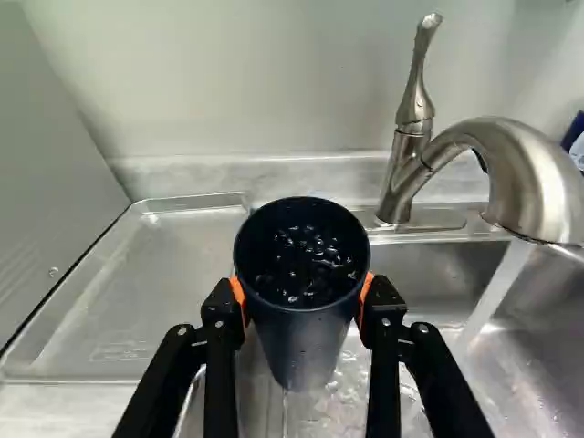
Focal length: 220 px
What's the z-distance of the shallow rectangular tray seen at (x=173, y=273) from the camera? approximately 0.323m
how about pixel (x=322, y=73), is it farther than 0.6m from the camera no
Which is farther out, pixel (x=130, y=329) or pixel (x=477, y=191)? pixel (x=477, y=191)
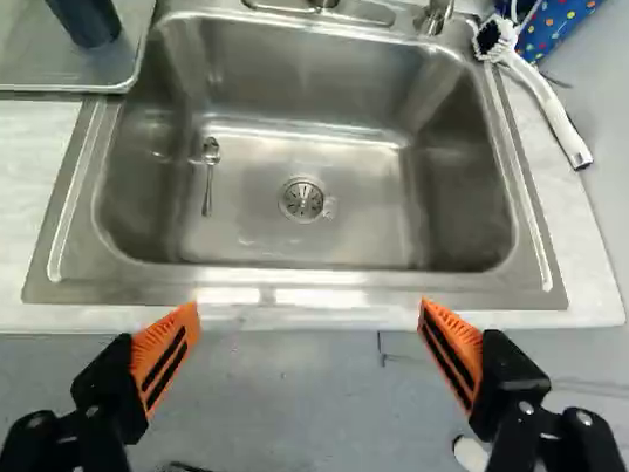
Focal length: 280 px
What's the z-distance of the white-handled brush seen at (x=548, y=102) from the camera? approximately 0.465m
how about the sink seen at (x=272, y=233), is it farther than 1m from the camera no
